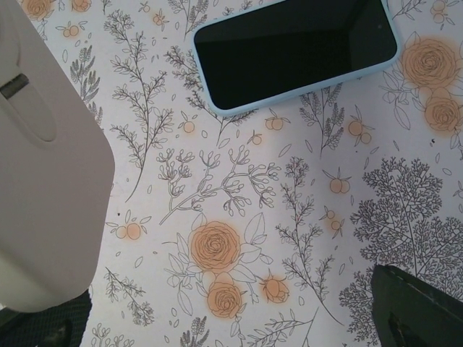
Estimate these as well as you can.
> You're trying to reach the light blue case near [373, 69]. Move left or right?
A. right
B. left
A
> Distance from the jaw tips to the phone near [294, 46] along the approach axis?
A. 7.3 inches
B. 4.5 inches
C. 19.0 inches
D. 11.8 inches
A
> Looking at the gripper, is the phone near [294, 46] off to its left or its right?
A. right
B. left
A
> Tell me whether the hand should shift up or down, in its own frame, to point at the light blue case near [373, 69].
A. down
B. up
B
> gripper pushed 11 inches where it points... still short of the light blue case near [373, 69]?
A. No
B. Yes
A
